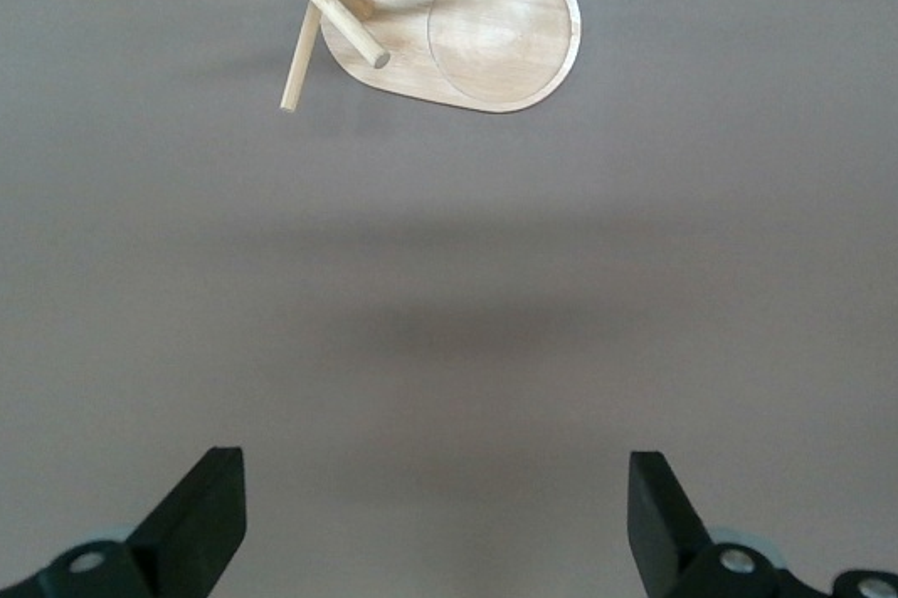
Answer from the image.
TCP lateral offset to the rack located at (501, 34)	Right: 0.03 m.
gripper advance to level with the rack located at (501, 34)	0.40 m.
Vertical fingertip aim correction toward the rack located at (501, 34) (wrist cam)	Up.
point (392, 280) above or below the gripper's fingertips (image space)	Above.
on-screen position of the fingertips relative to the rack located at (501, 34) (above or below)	Below.
